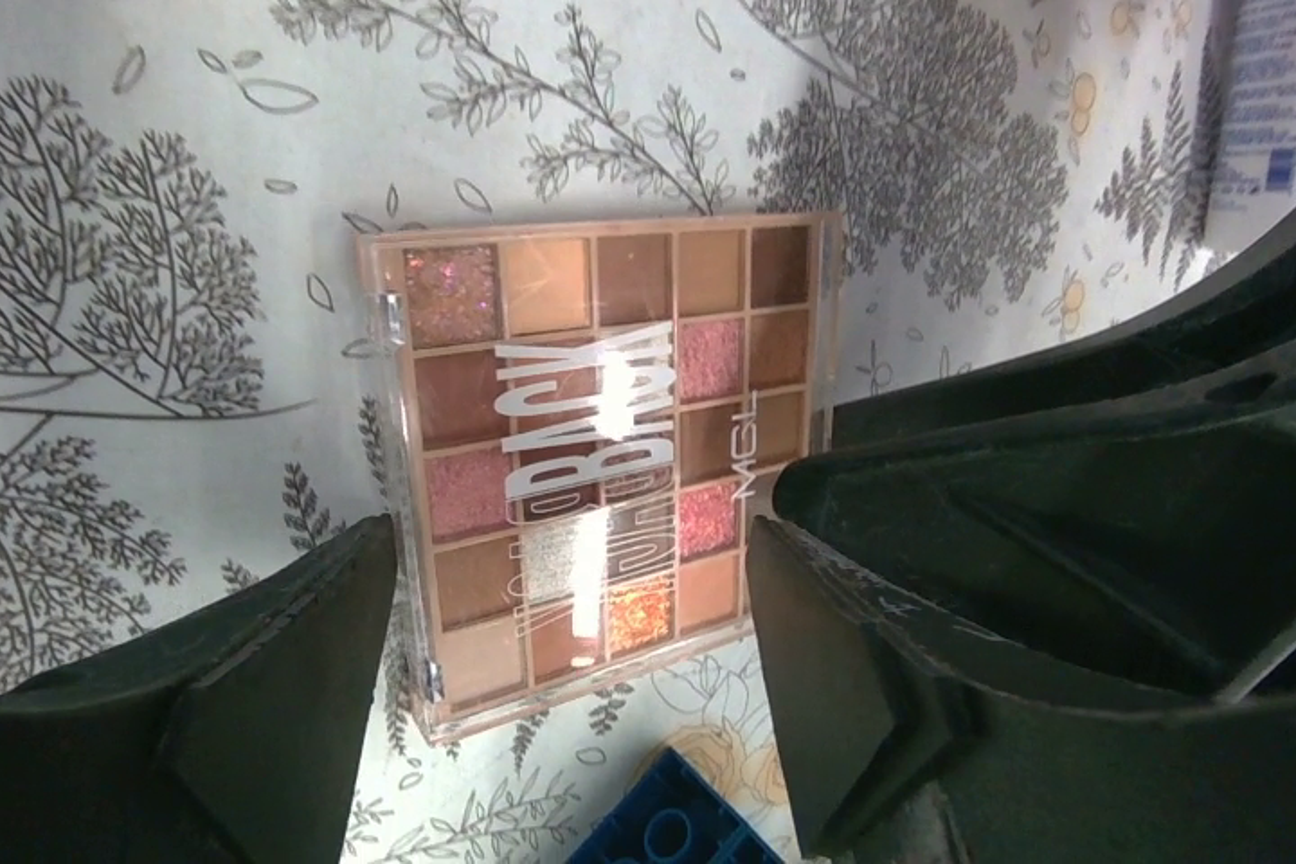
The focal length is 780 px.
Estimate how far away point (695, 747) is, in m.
0.210
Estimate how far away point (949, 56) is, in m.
0.194
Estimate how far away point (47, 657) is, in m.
0.128
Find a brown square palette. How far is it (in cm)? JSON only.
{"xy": [609, 350], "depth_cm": 15.9}
